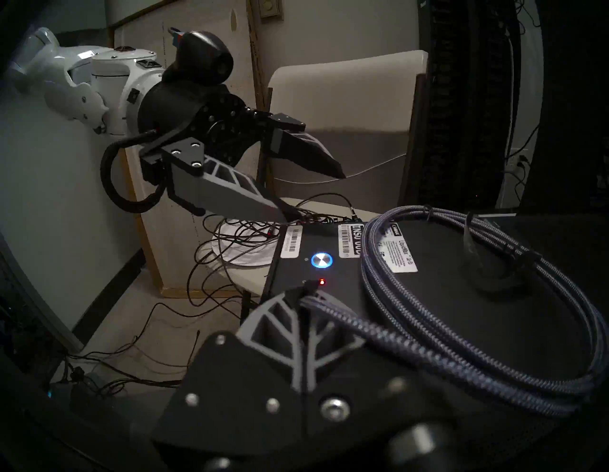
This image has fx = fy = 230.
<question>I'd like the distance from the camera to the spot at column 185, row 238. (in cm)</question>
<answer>It's roughly 101.4 centimetres from the lens.</answer>
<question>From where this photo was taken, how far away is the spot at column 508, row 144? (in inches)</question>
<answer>30.5 inches from the camera.</answer>
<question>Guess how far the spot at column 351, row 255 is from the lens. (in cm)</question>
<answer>Maybe 19.3 centimetres.</answer>
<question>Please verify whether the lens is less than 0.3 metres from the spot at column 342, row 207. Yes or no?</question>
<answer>No.</answer>
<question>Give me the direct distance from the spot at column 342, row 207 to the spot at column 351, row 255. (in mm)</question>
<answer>Somewhere around 563 millimetres.</answer>
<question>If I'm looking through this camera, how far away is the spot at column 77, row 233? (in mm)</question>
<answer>About 876 millimetres from the camera.</answer>
